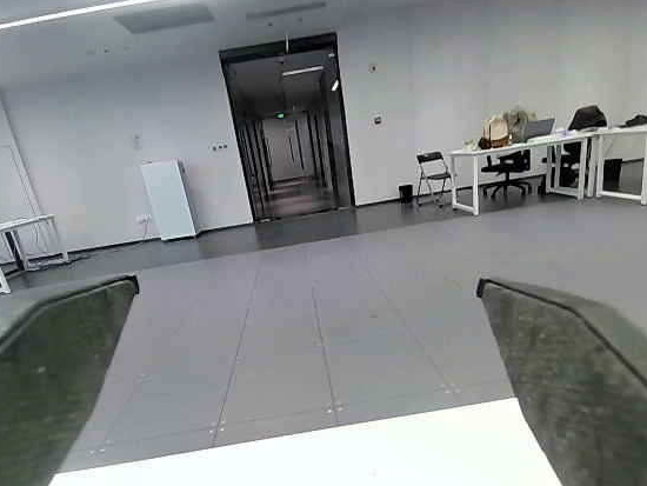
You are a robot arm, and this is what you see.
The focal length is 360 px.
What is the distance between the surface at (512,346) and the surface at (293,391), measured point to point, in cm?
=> Looks like 145.9 cm.
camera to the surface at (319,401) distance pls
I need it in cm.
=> Around 134.3 cm.
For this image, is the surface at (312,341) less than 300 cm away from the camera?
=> yes
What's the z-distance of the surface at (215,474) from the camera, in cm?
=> Roughly 35.2 cm from the viewpoint.
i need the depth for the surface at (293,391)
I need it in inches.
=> Close to 55.9 in.
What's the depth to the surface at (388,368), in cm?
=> Close to 149.0 cm.
